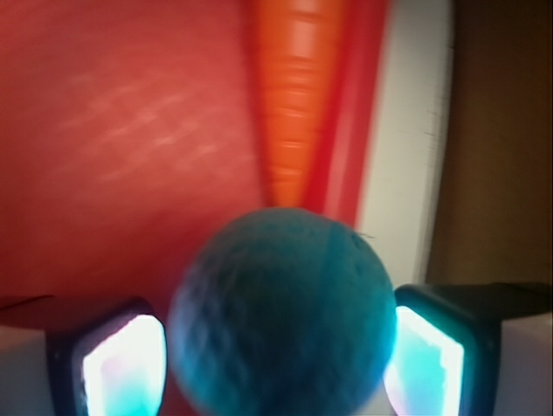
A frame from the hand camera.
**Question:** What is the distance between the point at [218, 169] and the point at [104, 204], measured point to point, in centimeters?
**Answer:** 3 cm

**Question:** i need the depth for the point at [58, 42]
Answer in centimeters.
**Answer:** 7 cm

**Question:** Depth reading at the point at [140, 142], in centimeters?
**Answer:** 8 cm

